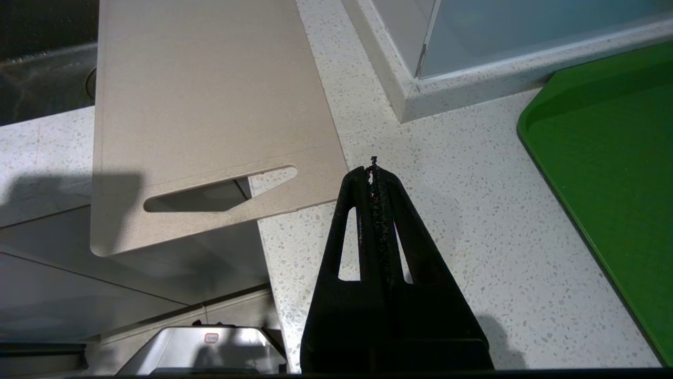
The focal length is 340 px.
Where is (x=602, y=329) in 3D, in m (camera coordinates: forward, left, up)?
(0.272, -0.219, -0.110)

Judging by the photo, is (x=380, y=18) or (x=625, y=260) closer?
(x=625, y=260)

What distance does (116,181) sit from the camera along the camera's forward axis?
0.326m

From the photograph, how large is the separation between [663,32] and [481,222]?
0.309m

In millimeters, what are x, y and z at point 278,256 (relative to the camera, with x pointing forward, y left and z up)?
(297, 49, -56)

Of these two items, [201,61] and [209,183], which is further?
[201,61]

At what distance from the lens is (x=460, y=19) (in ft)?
0.924

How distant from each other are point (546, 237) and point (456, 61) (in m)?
0.184

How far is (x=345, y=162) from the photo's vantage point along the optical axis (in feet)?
1.092

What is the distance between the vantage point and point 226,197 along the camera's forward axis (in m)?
0.327

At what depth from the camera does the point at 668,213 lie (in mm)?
309

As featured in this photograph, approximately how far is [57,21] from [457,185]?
0.821m

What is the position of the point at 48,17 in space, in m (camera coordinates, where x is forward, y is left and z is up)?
(0.661, 0.554, 0.341)

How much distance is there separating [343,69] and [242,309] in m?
0.890

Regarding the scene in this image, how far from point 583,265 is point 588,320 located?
46 millimetres

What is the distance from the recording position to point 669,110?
1.197 feet

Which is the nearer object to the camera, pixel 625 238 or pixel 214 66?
pixel 625 238

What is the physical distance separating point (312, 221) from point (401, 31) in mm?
202

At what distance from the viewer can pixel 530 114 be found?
14.03 inches

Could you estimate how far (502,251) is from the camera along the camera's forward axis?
299mm

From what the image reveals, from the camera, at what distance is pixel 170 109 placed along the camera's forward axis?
36.2 cm
